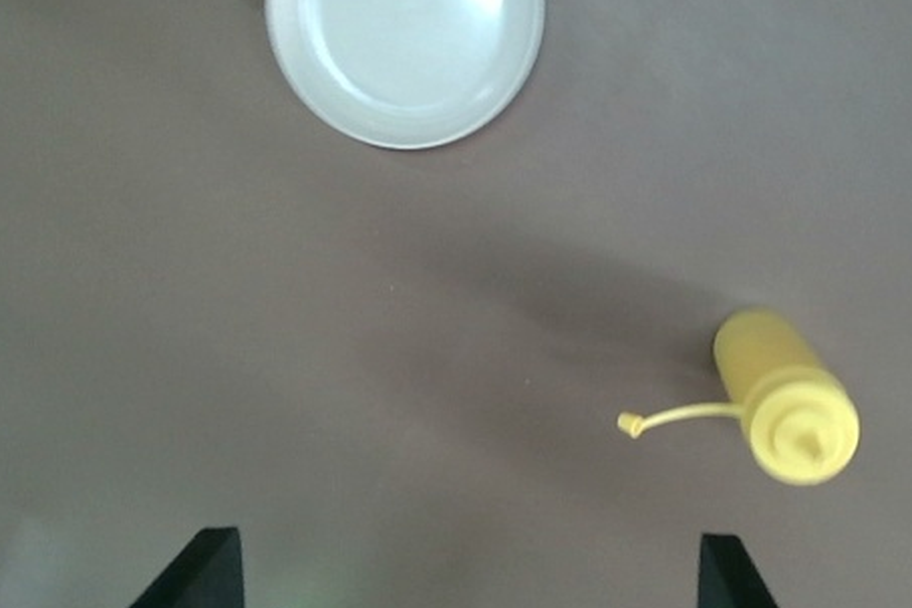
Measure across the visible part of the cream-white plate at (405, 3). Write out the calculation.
Actual size ~ 20.2 cm
Edge pixels: (266, 4), (542, 4)
Apparent size = 542 - 266 = 276 px
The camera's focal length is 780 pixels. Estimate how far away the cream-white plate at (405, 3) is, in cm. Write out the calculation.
Depth = focal length * actual size / apparent size = 780 * 20.2 / 276 = 57.1 cm
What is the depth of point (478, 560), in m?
0.670
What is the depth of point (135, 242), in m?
0.639
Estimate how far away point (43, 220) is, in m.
0.644
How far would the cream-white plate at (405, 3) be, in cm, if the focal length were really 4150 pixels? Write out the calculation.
Depth = focal length * actual size / apparent size = 4150 * 20.2 / 276 = 303.7 cm
